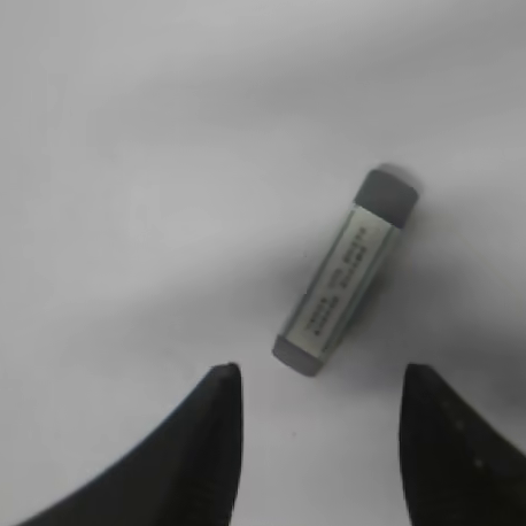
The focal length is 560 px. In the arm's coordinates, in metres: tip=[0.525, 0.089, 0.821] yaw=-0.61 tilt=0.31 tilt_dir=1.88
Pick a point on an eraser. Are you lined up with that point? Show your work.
Eraser: pixel (346, 270)
Going straight down, the gripper lands at: (357, 346)
Gap right in the image ≈ -0.002 m
Gap up in the image ≈ 0.024 m
Image right, in the arm's axes = (cos(yaw), sin(yaw)) = (cos(-0.61), sin(-0.61)) = (0.820, -0.573)
Image up, in the arm's axes = (-sin(yaw), cos(yaw)) = (0.573, 0.820)
Move = gap right · image right + gap up · image up = -0.002 · (0.820, -0.573) + 0.024 · (0.573, 0.820) = (0.012, 0.021) m
New position = tip + move = (0.525, 0.089) + (0.012, 0.021) = (0.537, 0.110) m
Distance to move = √(0.012² + 0.021²) = 0.024 m
Lined up (within 0.02 m)? 0.024 ≥ 0.02, so no
